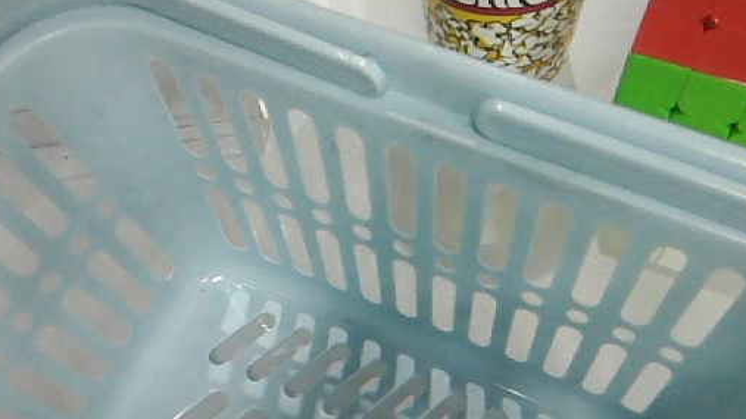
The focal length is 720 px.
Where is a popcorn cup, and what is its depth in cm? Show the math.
Position in the image: (506, 12)
Endpoints: (427, 19), (576, 19)
Size in pixels = 576 - 427 = 149 px
Physical size ≈ 8.0 cm
Distance = focal length · physical size / size in pixels = 720 · 8.0 / 149 = 38.7 cm
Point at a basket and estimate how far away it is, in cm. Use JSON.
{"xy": [261, 216], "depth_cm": 33.1}
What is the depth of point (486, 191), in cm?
23.9
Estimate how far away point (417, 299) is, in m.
0.336
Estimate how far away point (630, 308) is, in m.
0.266
